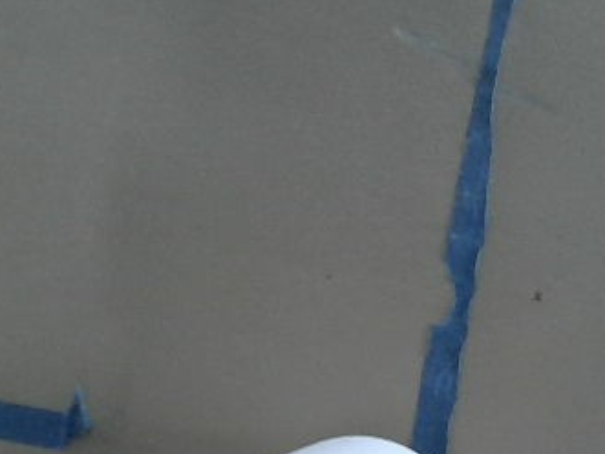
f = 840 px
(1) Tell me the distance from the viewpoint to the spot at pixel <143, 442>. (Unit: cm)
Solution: 22.9 cm.
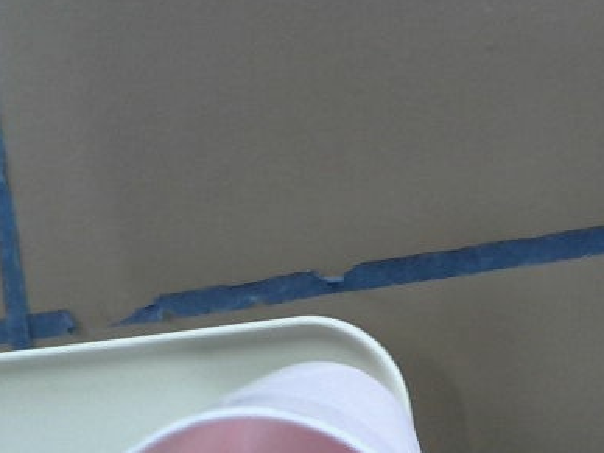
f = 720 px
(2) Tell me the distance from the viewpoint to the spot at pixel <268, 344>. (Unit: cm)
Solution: 27.4 cm.
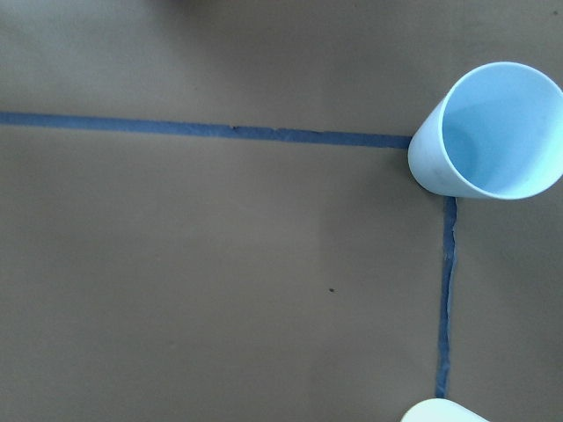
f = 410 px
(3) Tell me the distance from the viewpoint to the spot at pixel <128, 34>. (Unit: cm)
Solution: 30.0 cm.
